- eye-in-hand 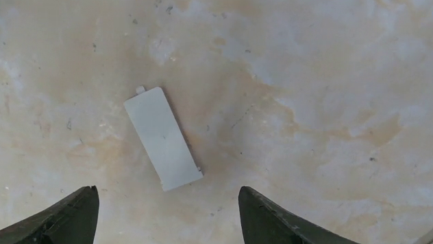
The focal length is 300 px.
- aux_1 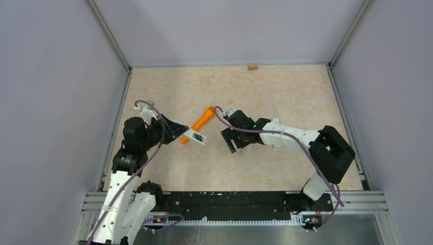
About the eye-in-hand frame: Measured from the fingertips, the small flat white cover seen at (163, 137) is 1.6 in away.
